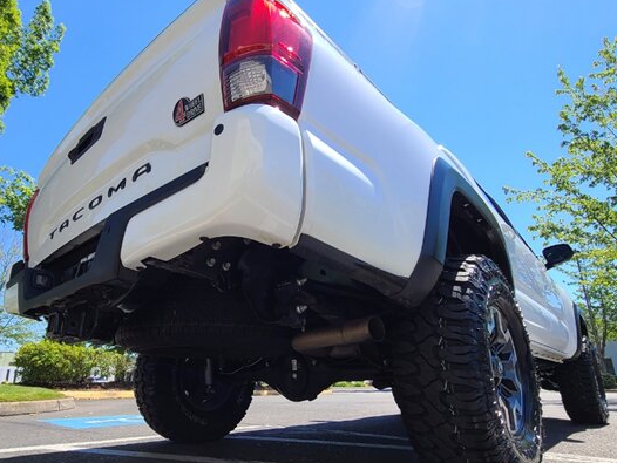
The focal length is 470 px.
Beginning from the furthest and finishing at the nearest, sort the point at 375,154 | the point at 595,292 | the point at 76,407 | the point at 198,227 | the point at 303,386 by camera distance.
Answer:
the point at 595,292 > the point at 76,407 > the point at 303,386 > the point at 375,154 > the point at 198,227

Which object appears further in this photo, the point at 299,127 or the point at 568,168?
the point at 568,168

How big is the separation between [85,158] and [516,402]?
2.71 m

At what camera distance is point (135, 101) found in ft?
7.20

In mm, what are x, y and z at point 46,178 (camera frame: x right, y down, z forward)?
(-1651, -330, 2827)

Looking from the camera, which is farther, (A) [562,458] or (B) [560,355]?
(B) [560,355]

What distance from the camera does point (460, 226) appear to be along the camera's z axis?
3182 millimetres

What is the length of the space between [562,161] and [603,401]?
1330cm

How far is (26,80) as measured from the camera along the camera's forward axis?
35.4 feet

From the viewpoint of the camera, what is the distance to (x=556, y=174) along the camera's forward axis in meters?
16.9

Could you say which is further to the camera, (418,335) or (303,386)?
(303,386)

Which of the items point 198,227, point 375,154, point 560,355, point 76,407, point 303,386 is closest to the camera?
point 198,227

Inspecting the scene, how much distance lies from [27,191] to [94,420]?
20.5ft

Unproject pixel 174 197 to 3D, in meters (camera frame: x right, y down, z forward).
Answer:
(-0.48, -0.12, 1.61)

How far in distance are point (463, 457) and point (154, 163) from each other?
1.82 m

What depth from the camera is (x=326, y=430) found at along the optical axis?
5027mm

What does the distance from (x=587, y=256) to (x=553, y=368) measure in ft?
39.4

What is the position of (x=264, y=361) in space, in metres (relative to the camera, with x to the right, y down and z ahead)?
(-0.31, 0.89, 3.09)

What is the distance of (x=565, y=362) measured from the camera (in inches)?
224

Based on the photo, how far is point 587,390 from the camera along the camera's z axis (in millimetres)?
5437

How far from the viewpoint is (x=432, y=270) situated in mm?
2123

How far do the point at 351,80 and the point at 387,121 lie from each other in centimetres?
28

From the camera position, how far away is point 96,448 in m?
3.59
